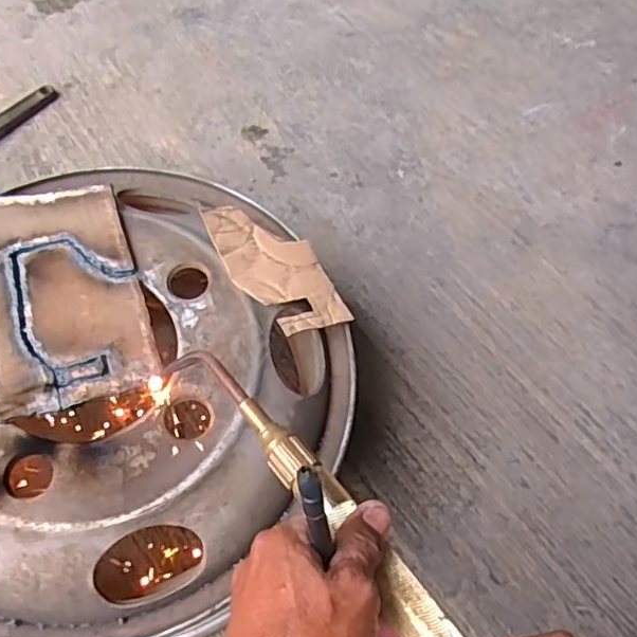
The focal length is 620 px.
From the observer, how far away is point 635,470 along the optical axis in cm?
68.8

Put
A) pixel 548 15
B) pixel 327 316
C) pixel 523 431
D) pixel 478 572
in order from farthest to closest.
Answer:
pixel 548 15 → pixel 523 431 → pixel 478 572 → pixel 327 316

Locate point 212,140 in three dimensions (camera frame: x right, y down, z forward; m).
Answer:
(-0.153, -0.253, 0.900)

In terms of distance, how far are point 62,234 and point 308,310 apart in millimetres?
222

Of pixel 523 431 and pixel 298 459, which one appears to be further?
pixel 523 431

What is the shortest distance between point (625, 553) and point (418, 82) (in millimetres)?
706

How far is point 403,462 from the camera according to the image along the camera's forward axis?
2.211 feet

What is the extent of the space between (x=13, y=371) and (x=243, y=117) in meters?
0.578

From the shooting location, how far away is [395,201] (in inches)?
33.70

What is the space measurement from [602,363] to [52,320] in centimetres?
60.6

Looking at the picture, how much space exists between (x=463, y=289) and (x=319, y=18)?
0.547 metres

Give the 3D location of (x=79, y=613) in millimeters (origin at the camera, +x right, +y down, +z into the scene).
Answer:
(-170, 210, 422)

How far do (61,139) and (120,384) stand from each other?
561mm

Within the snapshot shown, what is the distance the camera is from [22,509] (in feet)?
1.382

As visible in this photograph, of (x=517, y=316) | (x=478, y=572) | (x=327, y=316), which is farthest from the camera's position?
(x=517, y=316)

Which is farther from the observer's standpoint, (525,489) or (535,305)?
(535,305)

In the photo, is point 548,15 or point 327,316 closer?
point 327,316

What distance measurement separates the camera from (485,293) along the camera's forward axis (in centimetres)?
78.7

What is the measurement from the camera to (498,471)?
2.218 ft

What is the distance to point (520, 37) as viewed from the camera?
1050 millimetres

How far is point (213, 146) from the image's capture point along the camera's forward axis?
89.3 centimetres

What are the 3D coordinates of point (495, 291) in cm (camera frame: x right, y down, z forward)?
(21.8, -3.2, 78.8)

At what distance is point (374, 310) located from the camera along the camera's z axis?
76.6cm
